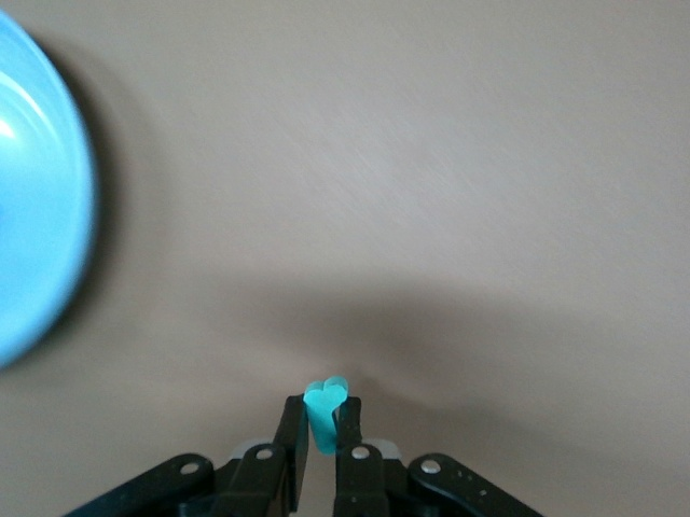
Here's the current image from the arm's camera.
The range from the camera to the point at (642,333) is twenty centimetres.
From the lens, the point at (605,291) is about twenty centimetres away.
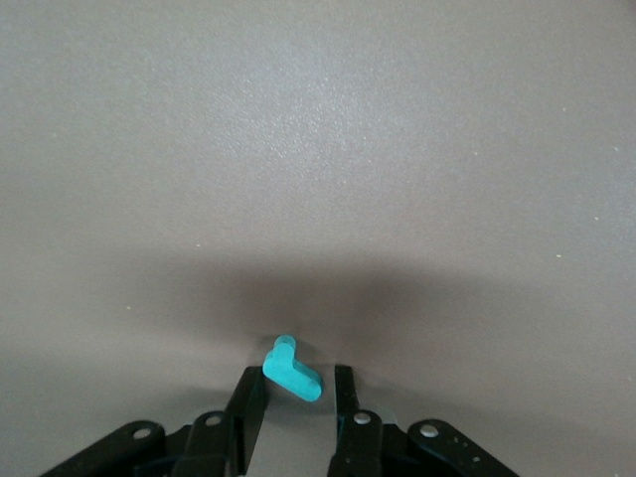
The range from the camera to the point at (529,304) is fifteen centimetres.
From the lens, the point at (62,316) is about fifteen centimetres away.
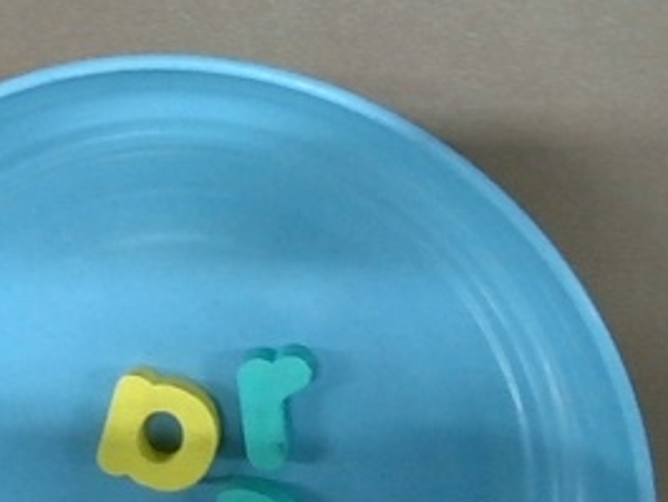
The range from the camera to the point at (49,195) is twenty-one centimetres.
From the lens, the point at (575,112) is about twenty-two centimetres away.
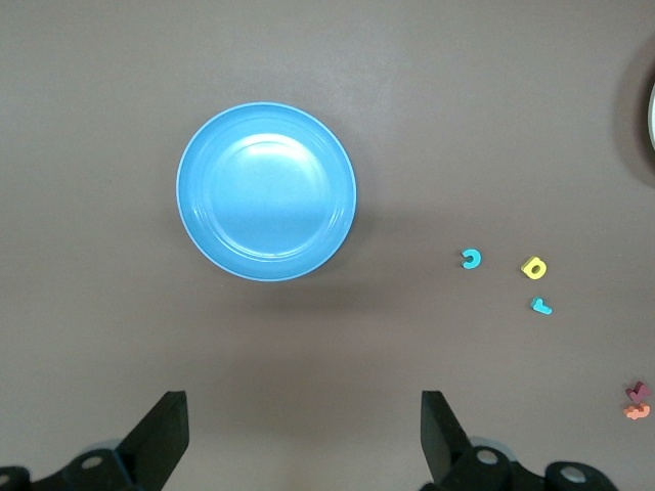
The range from the camera to the point at (445,321) is fifty-one centimetres.
From the lens, the point at (622,348) is about fifty-three centimetres away.
